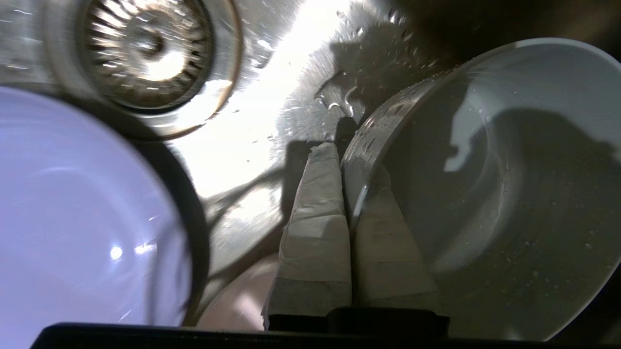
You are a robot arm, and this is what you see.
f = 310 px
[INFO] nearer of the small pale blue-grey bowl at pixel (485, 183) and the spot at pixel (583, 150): The spot at pixel (583, 150)
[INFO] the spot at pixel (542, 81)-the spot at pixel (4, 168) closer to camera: The spot at pixel (542, 81)
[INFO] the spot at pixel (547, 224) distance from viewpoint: 17.6 cm
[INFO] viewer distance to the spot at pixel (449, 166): 18.7 cm
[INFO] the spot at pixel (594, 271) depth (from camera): 15.2 cm
